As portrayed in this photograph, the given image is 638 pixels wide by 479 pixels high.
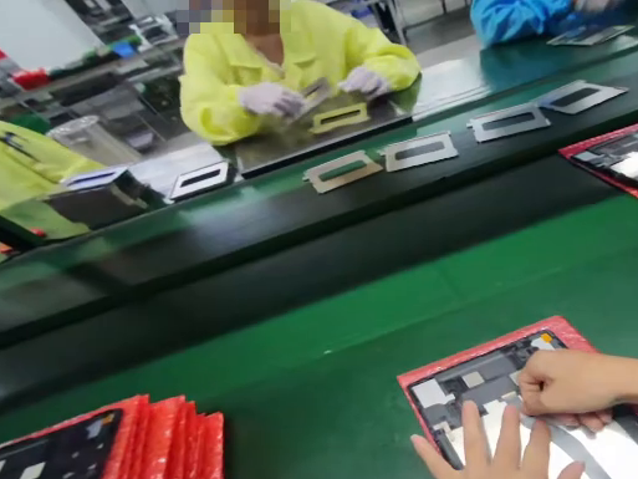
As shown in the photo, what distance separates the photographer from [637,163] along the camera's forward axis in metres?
0.502

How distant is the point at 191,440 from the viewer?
14.28 inches

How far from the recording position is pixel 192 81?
119.7 cm

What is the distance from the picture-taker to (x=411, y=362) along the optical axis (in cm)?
38.2

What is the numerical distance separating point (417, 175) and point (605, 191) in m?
0.322

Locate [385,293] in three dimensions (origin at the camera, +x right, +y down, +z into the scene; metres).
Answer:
(0.084, 0.091, 0.515)

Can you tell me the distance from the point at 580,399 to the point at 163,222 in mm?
958

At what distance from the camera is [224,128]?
108.9cm

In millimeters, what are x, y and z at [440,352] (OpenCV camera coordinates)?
(122, 152, 379)

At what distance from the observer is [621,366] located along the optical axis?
20.3cm

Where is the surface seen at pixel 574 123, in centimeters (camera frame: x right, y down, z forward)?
(43.7, -27.3, 66.9)

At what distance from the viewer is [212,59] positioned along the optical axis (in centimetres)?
118.0

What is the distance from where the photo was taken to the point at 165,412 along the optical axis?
366 mm

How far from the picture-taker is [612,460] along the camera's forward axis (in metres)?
0.203
